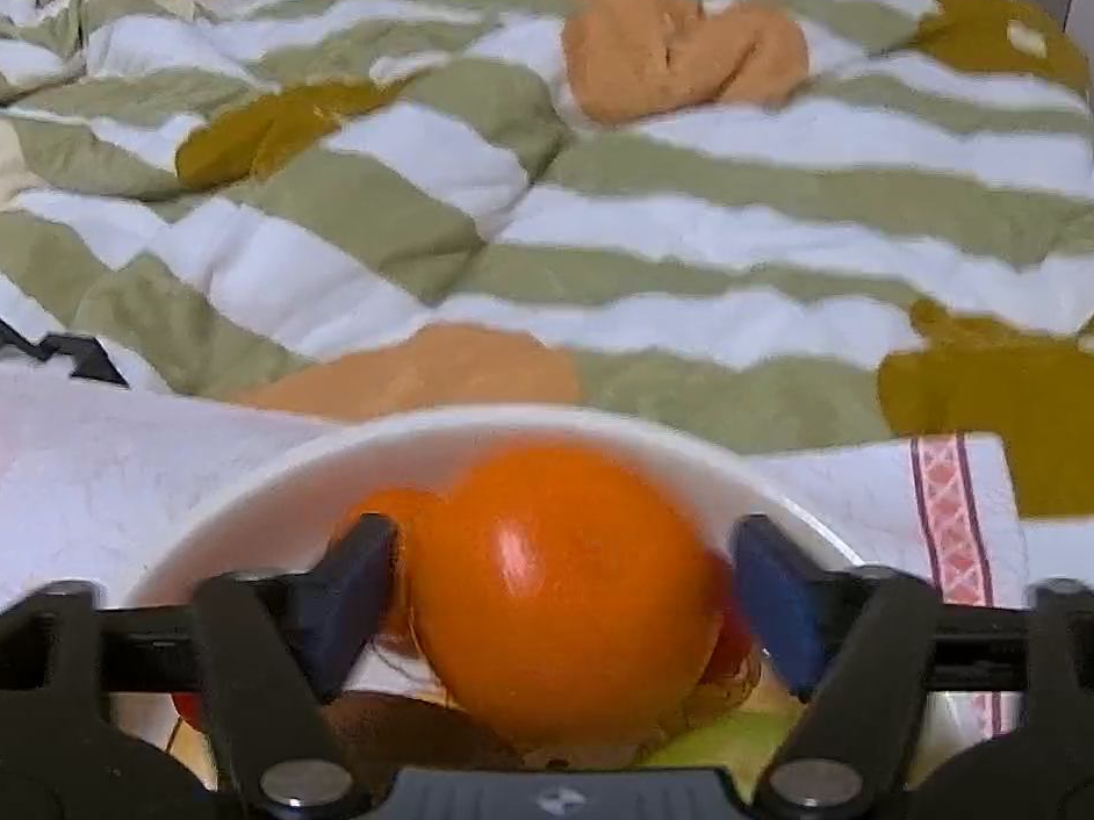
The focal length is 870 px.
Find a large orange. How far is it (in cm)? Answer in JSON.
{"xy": [561, 584], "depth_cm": 13.6}
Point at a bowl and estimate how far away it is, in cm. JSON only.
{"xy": [271, 522], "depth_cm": 19.8}
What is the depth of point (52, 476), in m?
0.238
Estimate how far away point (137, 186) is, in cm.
63.2
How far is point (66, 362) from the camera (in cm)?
44.9
